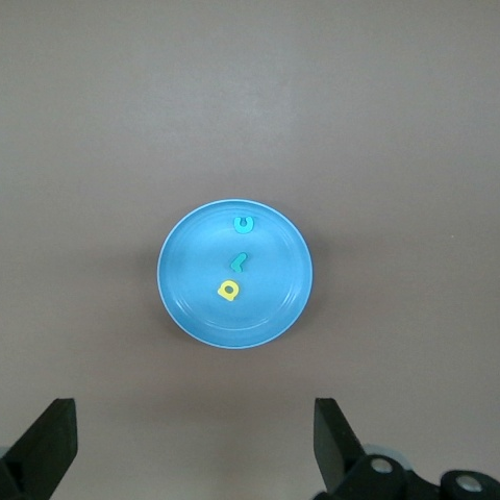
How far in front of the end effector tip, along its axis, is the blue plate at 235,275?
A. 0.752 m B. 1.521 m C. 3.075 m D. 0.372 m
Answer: D. 0.372 m
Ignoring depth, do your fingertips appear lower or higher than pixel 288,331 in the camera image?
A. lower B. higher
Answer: A. lower
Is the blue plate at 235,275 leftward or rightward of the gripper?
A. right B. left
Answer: A. right
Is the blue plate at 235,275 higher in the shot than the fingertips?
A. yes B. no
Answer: A. yes
